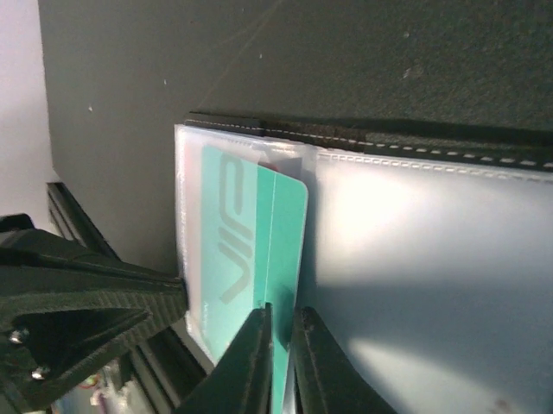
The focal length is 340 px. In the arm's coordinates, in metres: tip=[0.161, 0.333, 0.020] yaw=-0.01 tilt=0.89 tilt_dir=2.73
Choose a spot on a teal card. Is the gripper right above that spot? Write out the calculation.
Teal card: pixel (281, 224)
Where the gripper would land: (291, 321)
Error right in the picture: about -0.003 m
Error up in the picture: about 0.029 m
Picture right, in the arm's axes = (cos(yaw), sin(yaw)) = (cos(-0.01), sin(-0.01)) = (1.000, -0.010)
Picture up, in the arm's axes = (-sin(yaw), cos(yaw)) = (0.010, 1.000)
Move = error right * picture right + error up * picture up = -0.003 * (1.000, -0.010) + 0.029 * (0.010, 1.000) = (-0.003, 0.029) m
New position = tip + move = (0.161, 0.333) + (-0.003, 0.029) = (0.158, 0.362) m
Length of the move = sqrt((-0.003)^2 + 0.029^2) = 0.029 m
Lined up (within 0.02 m)? 0.029 >= 0.02, so no
